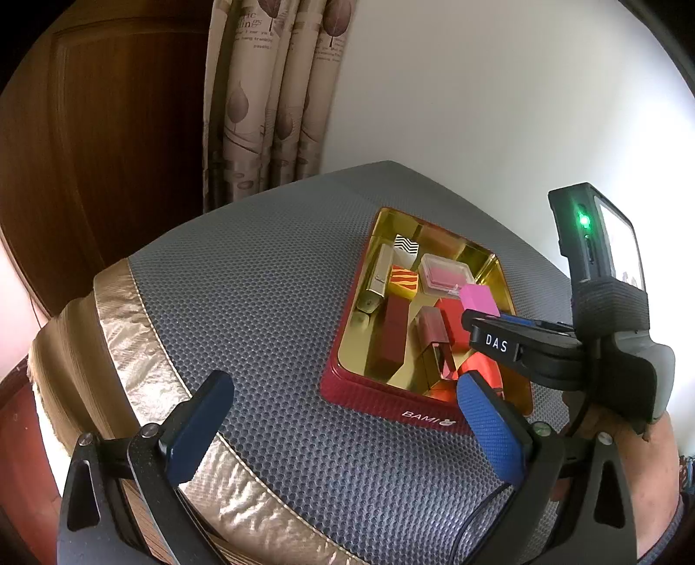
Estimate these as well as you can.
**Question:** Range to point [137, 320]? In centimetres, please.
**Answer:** 18.7 cm

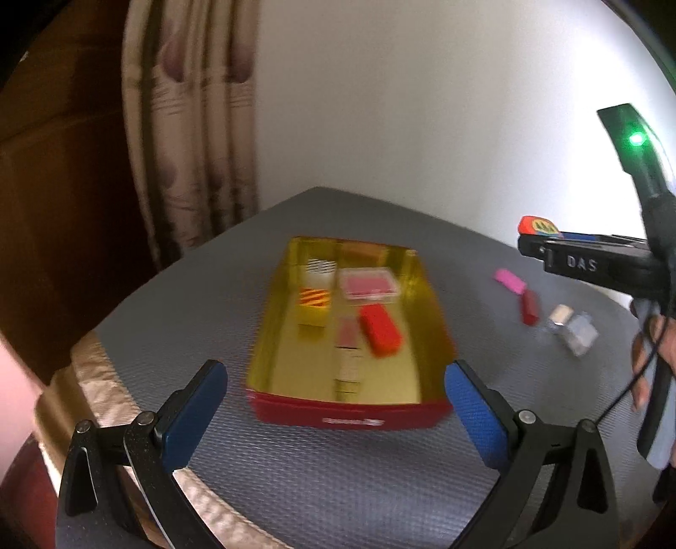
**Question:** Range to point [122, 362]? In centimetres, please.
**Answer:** 21.4 cm

